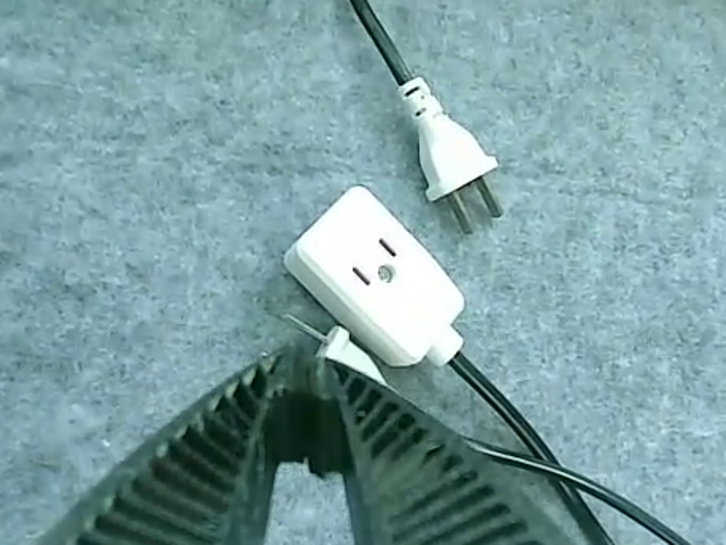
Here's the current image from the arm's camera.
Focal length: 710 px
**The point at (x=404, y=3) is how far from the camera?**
254 mm

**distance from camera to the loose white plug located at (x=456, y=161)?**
229 mm

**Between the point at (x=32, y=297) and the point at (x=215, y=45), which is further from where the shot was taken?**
The point at (x=215, y=45)

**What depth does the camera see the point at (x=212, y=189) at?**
219 mm

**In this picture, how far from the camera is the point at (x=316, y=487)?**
208 mm

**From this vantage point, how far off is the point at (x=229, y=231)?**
218 mm

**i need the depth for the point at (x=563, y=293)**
244 mm

